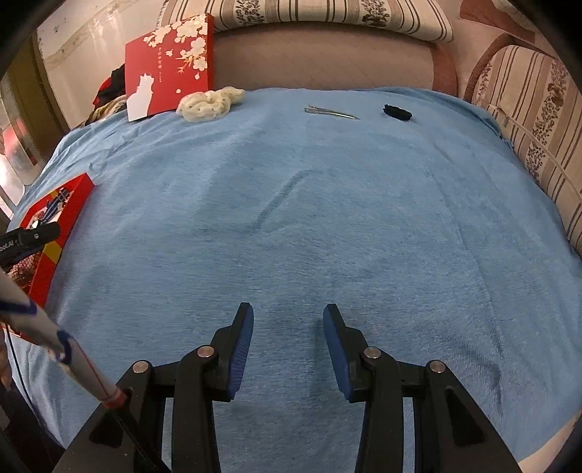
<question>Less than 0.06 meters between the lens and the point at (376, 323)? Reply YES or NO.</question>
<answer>NO.</answer>
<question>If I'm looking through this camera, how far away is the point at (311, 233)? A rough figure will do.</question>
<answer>Depth: 0.18 meters.</answer>
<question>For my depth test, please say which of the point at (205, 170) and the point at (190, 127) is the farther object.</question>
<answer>It's the point at (190, 127).</answer>
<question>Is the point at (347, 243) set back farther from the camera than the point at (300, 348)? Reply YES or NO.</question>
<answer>YES.</answer>
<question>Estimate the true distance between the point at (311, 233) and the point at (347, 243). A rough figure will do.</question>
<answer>I'd say 0.03 meters.</answer>
